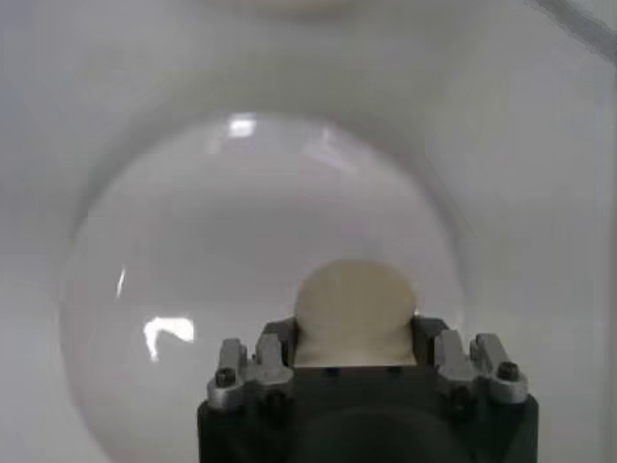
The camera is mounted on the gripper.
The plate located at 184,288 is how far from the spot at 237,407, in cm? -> 23.0 centimeters
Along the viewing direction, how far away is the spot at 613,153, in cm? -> 38.6 centimeters
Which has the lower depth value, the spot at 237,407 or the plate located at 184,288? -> The spot at 237,407
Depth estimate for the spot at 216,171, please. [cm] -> 35.6 centimeters
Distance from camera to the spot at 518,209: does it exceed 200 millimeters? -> Yes
